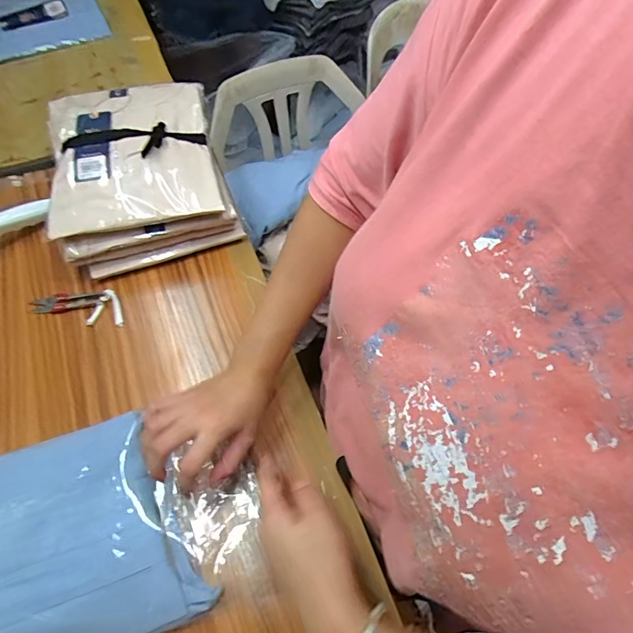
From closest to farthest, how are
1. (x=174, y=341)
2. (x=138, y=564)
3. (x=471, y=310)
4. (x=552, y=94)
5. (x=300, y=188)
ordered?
(x=552, y=94), (x=471, y=310), (x=138, y=564), (x=174, y=341), (x=300, y=188)

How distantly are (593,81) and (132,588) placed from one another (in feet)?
1.581

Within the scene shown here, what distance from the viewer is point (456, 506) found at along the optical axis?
7.80 inches

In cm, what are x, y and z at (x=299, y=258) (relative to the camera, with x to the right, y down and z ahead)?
(-1.6, -5.6, 40.8)

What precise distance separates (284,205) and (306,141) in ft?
3.431

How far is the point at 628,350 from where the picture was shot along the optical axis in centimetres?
15.3

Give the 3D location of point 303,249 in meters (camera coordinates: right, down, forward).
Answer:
(-0.012, -0.065, 0.407)

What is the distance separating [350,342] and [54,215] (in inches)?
16.89

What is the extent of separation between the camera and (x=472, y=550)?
19.1 centimetres

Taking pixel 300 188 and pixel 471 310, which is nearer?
pixel 471 310

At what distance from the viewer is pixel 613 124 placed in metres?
0.149

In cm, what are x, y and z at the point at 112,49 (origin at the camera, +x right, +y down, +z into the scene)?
(-38.7, -50.8, 80.3)

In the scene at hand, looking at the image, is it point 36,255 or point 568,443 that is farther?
point 36,255

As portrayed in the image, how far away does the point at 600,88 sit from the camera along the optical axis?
153mm

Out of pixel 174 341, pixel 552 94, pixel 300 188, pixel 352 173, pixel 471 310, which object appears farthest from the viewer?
pixel 300 188

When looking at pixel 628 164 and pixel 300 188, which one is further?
pixel 300 188

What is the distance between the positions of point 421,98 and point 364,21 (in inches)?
66.90

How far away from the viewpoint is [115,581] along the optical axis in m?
0.384

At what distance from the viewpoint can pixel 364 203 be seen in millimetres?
364

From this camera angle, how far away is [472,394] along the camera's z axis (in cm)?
20.3

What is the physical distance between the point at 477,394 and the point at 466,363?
0.016 m

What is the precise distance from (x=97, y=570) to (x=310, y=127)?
173.4 centimetres

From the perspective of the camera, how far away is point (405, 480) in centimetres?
22.8
